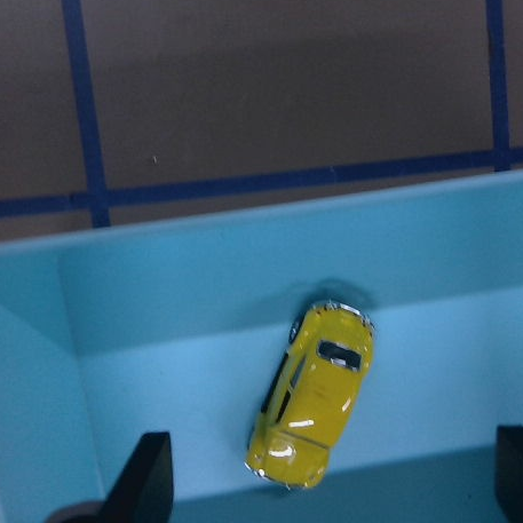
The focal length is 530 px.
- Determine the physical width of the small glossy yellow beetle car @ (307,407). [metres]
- roughly 0.048m
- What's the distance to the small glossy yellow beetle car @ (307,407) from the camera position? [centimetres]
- Depth: 30.1cm.
